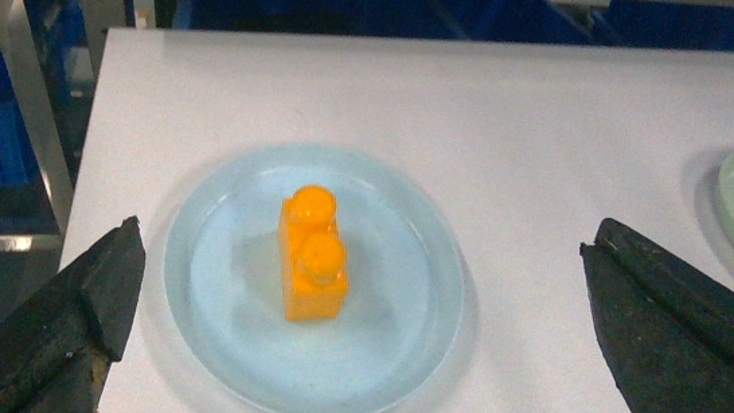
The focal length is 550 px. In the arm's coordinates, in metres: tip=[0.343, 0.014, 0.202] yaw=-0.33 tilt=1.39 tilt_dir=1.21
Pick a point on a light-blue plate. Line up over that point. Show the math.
Light-blue plate: pixel (347, 367)
Spot straight below the gripper: below the image
Offset right in the image: about 0.034 m
Offset up in the image: about 0.078 m
Image right, in the arm's axes = (cos(yaw), sin(yaw)) = (cos(-0.33), sin(-0.33)) = (0.946, -0.324)
Image up, in the arm's axes = (-sin(yaw), cos(yaw)) = (0.324, 0.946)
Move = offset right * image right + offset up * image up = 0.034 * (0.946, -0.324) + 0.078 * (0.324, 0.946) = (0.057, 0.063) m
New position = tip + move = (0.343, 0.014) + (0.057, 0.063) = (0.400, 0.077) m
Length of the move = sqrt(0.057^2 + 0.063^2) = 0.085 m
Lined up already (within 0.02 m)? 0.085 >= 0.02, so no
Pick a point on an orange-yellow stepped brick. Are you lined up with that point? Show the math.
Orange-yellow stepped brick: pixel (311, 246)
Spot straight below the gripper: below the image
Offset right in the image: about 0.007 m
Offset up in the image: about 0.115 m
Image right, in the arm's axes = (cos(yaw), sin(yaw)) = (cos(-0.33), sin(-0.33)) = (0.946, -0.324)
Image up, in the arm's axes = (-sin(yaw), cos(yaw)) = (0.324, 0.946)
Move = offset right * image right + offset up * image up = 0.007 * (0.946, -0.324) + 0.115 * (0.324, 0.946) = (0.044, 0.107) m
New position = tip + move = (0.343, 0.014) + (0.044, 0.107) = (0.387, 0.121) m
Length of the move = sqrt(0.044^2 + 0.107^2) = 0.116 m
Lined up (within 0.02 m)? 0.116 >= 0.02, so no
